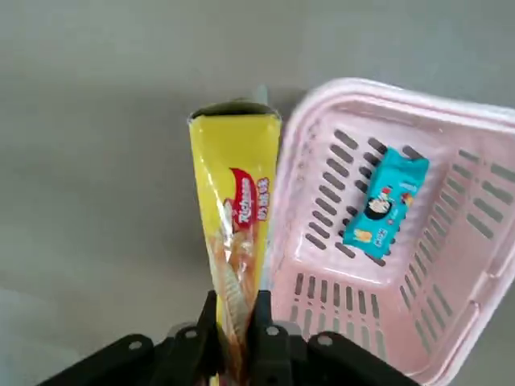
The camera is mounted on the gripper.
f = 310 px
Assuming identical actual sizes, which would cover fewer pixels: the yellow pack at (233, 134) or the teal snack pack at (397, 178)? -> the teal snack pack
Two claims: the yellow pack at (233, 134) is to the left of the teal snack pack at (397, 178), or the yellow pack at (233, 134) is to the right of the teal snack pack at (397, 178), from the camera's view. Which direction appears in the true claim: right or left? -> left
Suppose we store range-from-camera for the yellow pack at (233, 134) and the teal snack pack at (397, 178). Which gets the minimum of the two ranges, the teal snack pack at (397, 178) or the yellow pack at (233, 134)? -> the yellow pack
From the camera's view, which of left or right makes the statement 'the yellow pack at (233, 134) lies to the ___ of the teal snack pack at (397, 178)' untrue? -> right
